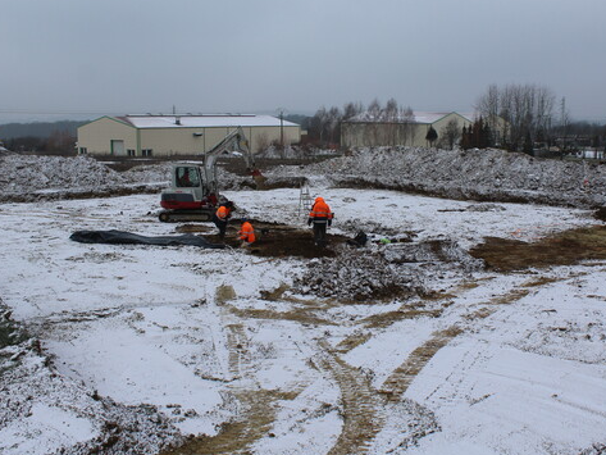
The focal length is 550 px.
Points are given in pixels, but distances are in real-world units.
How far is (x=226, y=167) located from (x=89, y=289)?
105 feet

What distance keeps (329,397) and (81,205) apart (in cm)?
2168

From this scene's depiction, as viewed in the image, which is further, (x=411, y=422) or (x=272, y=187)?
(x=272, y=187)

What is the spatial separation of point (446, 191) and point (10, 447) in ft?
84.7

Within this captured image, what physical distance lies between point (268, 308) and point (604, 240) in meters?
12.2

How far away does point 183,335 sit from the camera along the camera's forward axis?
29.6ft

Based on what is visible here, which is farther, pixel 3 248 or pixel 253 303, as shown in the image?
pixel 3 248

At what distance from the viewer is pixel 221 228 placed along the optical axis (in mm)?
16698

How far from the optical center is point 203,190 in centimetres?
2023

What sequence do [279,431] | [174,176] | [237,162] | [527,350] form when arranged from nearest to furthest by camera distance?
[279,431], [527,350], [174,176], [237,162]

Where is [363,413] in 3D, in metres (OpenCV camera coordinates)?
(0.72, 2.19, 6.57)

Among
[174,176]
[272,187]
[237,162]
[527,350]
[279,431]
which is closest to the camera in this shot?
[279,431]

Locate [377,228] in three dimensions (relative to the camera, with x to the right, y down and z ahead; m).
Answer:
(2.52, 0.04, 18.56)

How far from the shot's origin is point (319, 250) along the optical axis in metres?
14.7

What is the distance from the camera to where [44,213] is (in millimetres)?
23267

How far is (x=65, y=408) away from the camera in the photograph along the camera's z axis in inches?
239

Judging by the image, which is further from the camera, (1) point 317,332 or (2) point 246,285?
(2) point 246,285

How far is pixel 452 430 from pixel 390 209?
1801 centimetres

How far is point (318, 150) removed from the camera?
70725 mm

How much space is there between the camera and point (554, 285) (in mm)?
11703

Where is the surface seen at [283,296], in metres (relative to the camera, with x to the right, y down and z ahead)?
(-0.37, 1.38, 11.19)

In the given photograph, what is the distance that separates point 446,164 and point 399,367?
28.6m

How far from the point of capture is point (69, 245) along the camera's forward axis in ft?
50.5
